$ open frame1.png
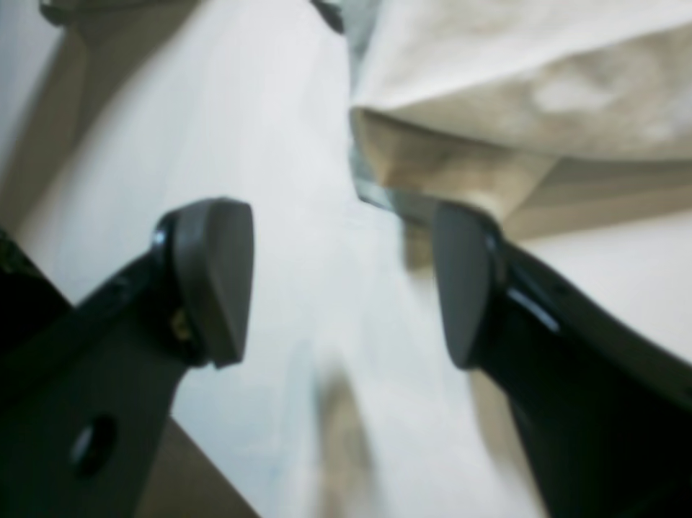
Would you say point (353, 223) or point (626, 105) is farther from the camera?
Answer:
point (353, 223)
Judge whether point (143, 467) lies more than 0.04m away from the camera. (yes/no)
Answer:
yes
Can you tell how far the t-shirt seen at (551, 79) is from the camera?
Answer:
0.10m
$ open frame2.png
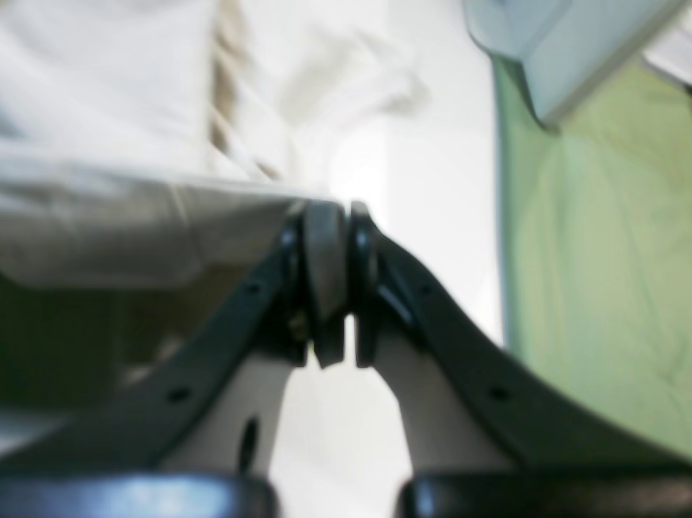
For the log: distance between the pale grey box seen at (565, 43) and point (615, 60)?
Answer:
0.06m
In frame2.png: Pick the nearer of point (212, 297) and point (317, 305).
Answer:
point (317, 305)
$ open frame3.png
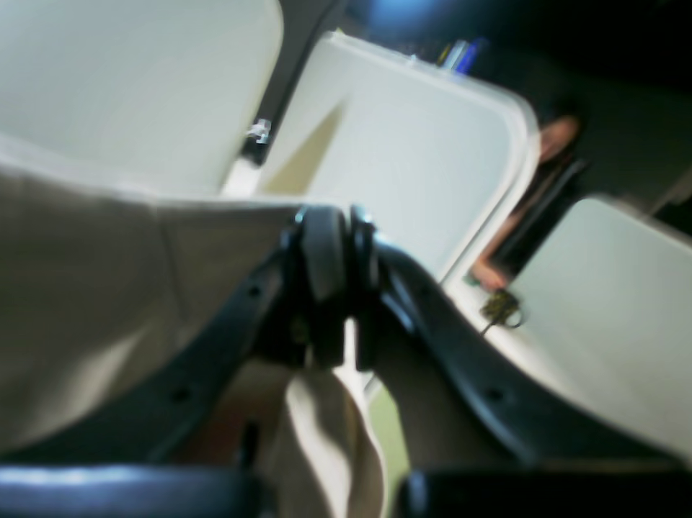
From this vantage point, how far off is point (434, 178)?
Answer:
0.40m
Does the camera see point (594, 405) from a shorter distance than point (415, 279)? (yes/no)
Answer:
no
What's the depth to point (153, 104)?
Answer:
0.52m
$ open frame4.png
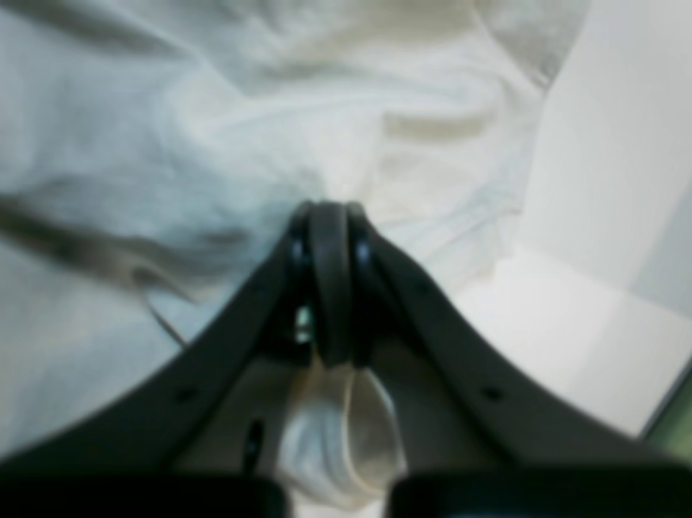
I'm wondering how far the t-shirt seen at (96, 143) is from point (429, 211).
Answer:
0.12m
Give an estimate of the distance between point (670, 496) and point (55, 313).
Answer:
0.14m
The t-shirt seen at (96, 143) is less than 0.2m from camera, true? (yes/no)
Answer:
yes
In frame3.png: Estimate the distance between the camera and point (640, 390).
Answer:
1.02m
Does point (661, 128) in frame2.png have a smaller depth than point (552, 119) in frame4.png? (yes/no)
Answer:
no
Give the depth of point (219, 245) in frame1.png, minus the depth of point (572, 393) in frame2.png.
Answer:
-0.16m
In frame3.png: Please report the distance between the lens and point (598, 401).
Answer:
1.09m
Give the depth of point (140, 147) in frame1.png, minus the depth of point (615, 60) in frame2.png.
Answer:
-0.08m
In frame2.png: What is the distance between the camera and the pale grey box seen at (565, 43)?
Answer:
0.37m
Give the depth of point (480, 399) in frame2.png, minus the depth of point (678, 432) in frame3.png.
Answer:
-0.90m
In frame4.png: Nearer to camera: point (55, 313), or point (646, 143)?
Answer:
point (55, 313)
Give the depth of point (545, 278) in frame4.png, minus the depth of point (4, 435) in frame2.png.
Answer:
0.06m
